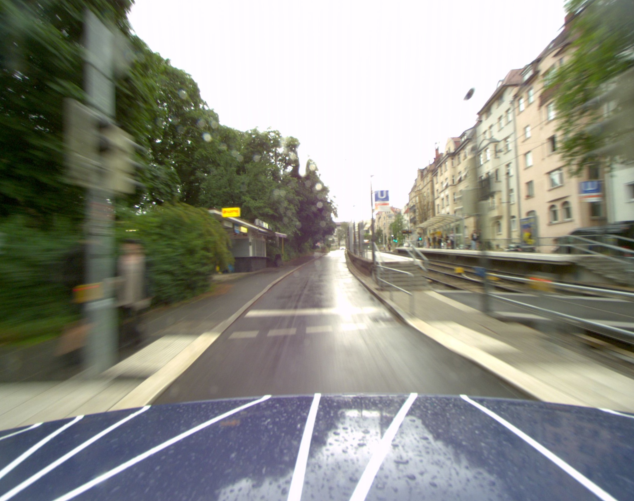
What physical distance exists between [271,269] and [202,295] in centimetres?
1226

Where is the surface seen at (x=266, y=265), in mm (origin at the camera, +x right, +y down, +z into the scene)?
(-3964, 1156, 22052)

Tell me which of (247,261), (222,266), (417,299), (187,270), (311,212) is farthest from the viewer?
(311,212)

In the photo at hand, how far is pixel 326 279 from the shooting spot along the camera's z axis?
51.3 feet

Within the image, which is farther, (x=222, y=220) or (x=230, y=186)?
(x=230, y=186)

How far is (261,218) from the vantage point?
21388 mm

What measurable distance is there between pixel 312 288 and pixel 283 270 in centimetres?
794

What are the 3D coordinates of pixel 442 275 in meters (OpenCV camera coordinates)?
(7.83, 1.53, 17.78)

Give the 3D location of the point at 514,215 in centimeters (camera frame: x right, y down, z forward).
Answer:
(2391, -417, 3448)

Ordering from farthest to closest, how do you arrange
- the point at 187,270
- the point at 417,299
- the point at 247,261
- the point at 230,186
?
1. the point at 230,186
2. the point at 247,261
3. the point at 417,299
4. the point at 187,270

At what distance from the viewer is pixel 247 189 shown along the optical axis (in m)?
25.3

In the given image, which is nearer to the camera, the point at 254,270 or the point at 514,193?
the point at 254,270

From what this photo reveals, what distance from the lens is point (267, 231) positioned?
20.6 meters

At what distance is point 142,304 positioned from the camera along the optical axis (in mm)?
4276

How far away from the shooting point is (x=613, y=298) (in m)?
9.16

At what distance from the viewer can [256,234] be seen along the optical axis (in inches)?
786

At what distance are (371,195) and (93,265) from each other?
11.4 meters

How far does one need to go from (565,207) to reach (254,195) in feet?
94.8

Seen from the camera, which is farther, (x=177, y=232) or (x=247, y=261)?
(x=247, y=261)

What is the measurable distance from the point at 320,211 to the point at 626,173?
104ft

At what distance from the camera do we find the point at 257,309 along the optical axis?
26.3ft

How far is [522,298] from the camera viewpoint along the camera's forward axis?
9071 millimetres

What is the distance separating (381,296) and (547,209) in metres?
28.8
